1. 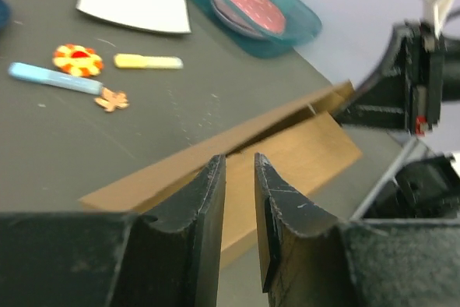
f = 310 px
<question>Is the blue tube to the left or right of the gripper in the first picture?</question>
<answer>Left.</answer>
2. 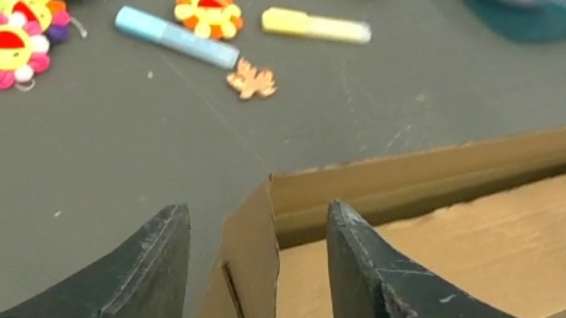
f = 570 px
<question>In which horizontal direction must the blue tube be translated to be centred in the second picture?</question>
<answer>Right.</answer>
